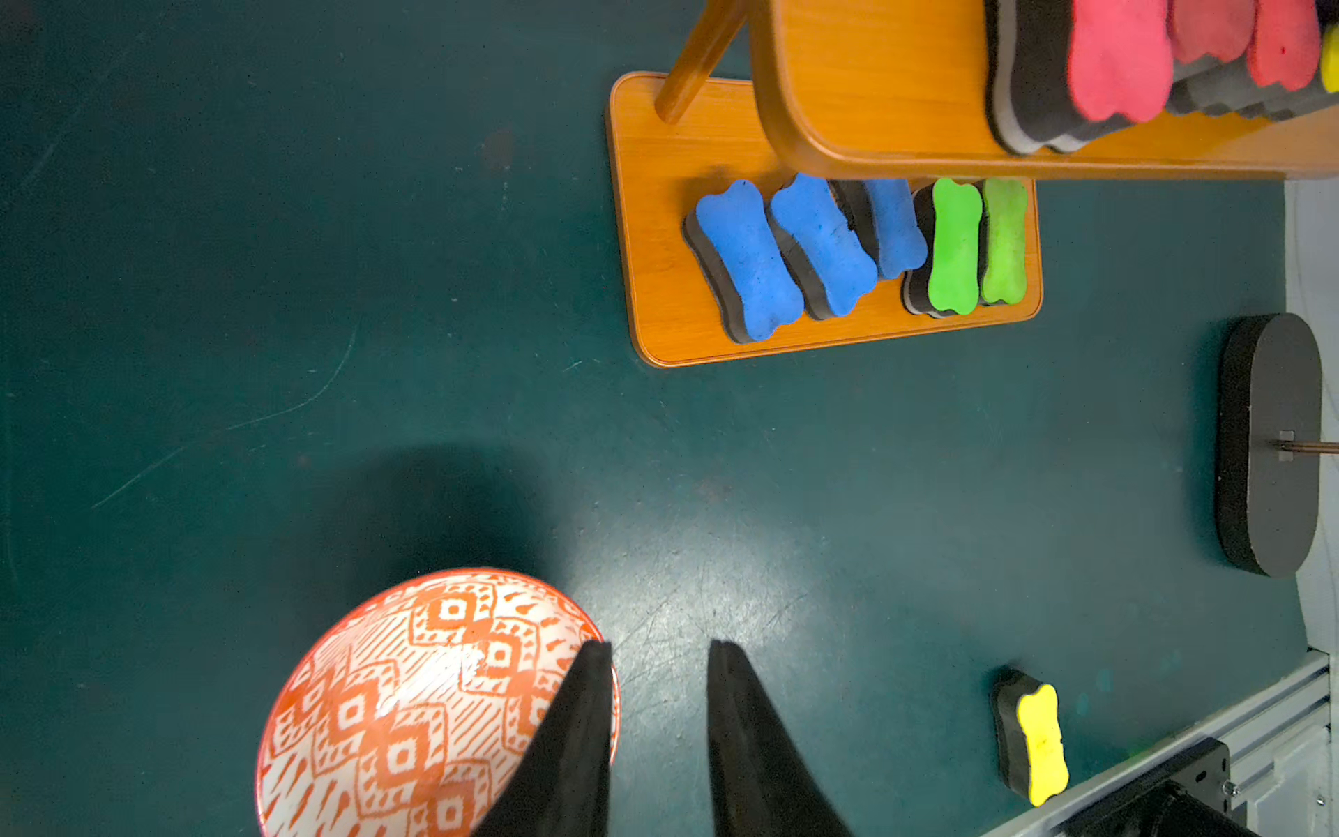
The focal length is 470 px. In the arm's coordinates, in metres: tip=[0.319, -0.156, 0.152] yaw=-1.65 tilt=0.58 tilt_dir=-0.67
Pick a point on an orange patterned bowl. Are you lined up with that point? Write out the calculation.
Orange patterned bowl: pixel (406, 713)
Where the gripper would land: (565, 518)
Error right in the picture ≈ -0.067 m
Error up in the picture ≈ -0.068 m
Picture right, in the arm's axes = (cos(yaw), sin(yaw)) = (cos(-1.65), sin(-1.65)) = (-0.079, -0.997)
Picture up, in the arm's axes = (-sin(yaw), cos(yaw)) = (0.997, -0.079)
Move = error right * picture right + error up * picture up = -0.067 * (-0.079, -0.997) + (-0.068) * (0.997, -0.079) = (-0.063, 0.072) m
Target = tip + move = (0.319, -0.156) + (-0.063, 0.072) = (0.256, -0.084) m
Length of the move = sqrt((-0.063)^2 + 0.072^2) = 0.096 m
Lined up (within 0.02 m)? 0.096 >= 0.02, so no
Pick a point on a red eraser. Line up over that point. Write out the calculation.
Red eraser: pixel (1118, 44)
Where the gripper would land: (565, 518)
Error right in the picture ≈ 0.105 m
Error up in the picture ≈ 0.129 m
Picture right, in the arm's axes = (cos(yaw), sin(yaw)) = (cos(-1.65), sin(-1.65)) = (-0.079, -0.997)
Picture up, in the arm's axes = (-sin(yaw), cos(yaw)) = (0.997, -0.079)
Move = error right * picture right + error up * picture up = 0.105 * (-0.079, -0.997) + 0.129 * (0.997, -0.079) = (0.120, -0.115) m
Target = tip + move = (0.319, -0.156) + (0.120, -0.115) = (0.439, -0.271) m
Length of the move = sqrt(0.120^2 + (-0.115)^2) = 0.166 m
Already lined up (within 0.02 m)? 0.166 >= 0.02, so no
